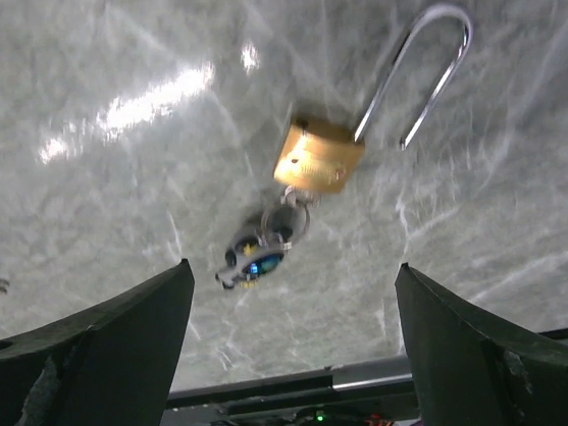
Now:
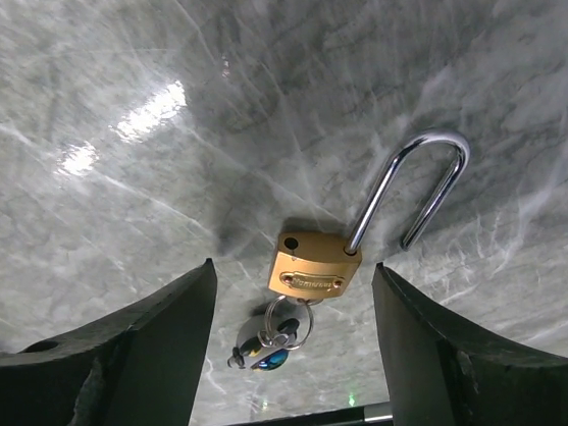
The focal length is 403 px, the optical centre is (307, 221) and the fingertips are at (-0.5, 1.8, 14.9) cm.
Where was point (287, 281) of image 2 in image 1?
[293, 166]
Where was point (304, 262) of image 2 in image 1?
[312, 140]
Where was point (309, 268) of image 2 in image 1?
[316, 147]
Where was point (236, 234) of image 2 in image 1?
[249, 117]
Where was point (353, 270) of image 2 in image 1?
[355, 161]
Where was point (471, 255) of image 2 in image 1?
[460, 165]
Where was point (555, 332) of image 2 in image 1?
[524, 275]
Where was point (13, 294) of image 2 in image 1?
[9, 176]
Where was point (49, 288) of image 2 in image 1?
[48, 173]
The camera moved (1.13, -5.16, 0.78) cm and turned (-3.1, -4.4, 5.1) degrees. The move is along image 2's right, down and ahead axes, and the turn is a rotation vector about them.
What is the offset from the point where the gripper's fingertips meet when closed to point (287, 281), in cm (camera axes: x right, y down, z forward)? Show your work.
In image 1: (293, 166)
Lens distortion: small
Without the rotation = (293, 166) rotated by (3.1, 4.4, -5.1) degrees = (318, 144)
Shift in y = 144 − 281 = -137 px
Pixels from centre = 144 − 221 = -77 px
Depth = (focal length × move down − pixels from centre × move ahead) / shift = (403 × (-5.16) − (-77) × 0.78) / (-137) = (-2079.48 − (-60.06)) / (-137) = -2019.42 / (-137) = 14.7 cm
Right of the camera = (x − centre x) × depth / focal length = (287 − 307) × 14.7 / 403 = -0.7 cm
Down from the camera = (y − centre y) × depth / focal length = (281 − 221) × 14.7 / 403 = 2.2 cm
From the fingertips = (right, down, depth) − fingertips = (-0.7, 2.2, 14.7) − (-0.5, 1.8, 14.9) = (-0.2, 0.4, -0.2) cm
Between the fingers? yes
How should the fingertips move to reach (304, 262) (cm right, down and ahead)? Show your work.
In image 1: (312, 140)
Lens distortion: small
Without the rotation = (312, 140) rotated by (3.1, 4.4, -5.1) degrees = (335, 115)
Shift in y = 115 − 262 = -147 px
Pixels from centre = 115 − 221 = -106 px
Depth = (focal length × move down − pixels from centre × move ahead) / shift = (403 × (-5.16) − (-106) × 0.78) / (-147) = (-2079.48 − (-82.68)) / (-147) = -1996.8 / (-147) = 13.6 cm
Right of the camera = (x − centre x) × depth / focal length = (304 − 307) × 13.6 / 403 = -0.1 cm
Down from the camera = (y − centre y) × depth / focal length = (262 − 221) × 13.6 / 403 = 1.4 cm
From the fingertips = (right, down, depth) − fingertips = (-0.1, 1.4, 13.6) − (-0.5, 1.8, 14.9) = (0.4, -0.4, -1.3) cm
Between the fingers? maybe
